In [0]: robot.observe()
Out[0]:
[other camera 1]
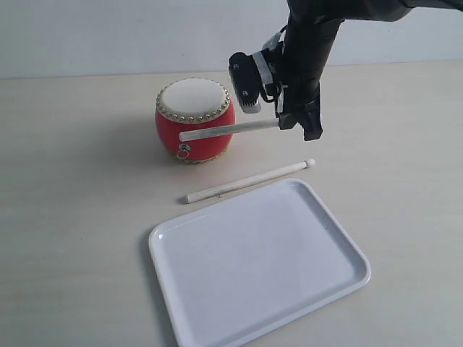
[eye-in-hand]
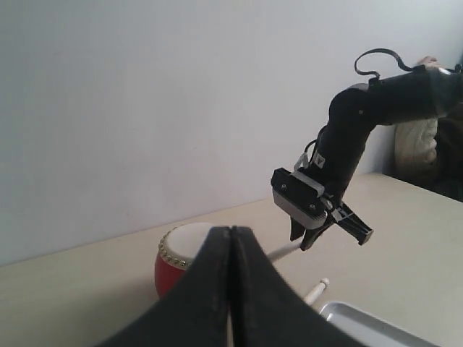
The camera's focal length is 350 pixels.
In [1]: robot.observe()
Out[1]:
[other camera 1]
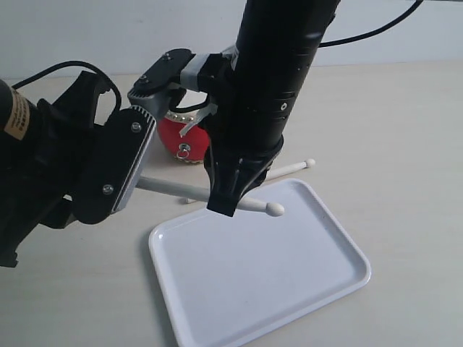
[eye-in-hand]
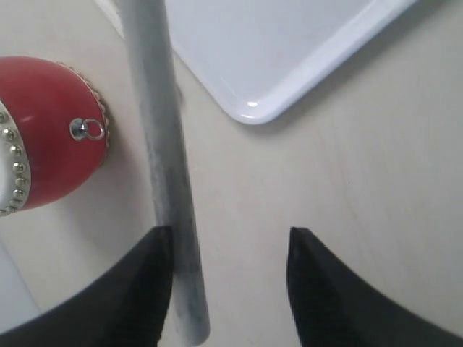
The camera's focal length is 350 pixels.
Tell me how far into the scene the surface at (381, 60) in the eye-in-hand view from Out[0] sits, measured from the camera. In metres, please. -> 0.943 m
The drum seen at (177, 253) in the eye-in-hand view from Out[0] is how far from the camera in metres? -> 0.488 m
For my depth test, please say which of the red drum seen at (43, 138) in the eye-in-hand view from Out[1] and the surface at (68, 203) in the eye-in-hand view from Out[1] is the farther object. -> the surface at (68, 203) in the eye-in-hand view from Out[1]
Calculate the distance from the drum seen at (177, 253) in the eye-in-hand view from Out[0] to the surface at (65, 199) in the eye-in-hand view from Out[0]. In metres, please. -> 0.283 m
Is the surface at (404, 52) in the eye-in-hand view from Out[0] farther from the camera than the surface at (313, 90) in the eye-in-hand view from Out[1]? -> yes
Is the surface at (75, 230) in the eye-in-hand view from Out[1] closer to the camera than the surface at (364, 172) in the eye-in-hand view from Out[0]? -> yes
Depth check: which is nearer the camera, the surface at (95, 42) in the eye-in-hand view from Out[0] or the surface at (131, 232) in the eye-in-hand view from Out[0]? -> the surface at (95, 42) in the eye-in-hand view from Out[0]
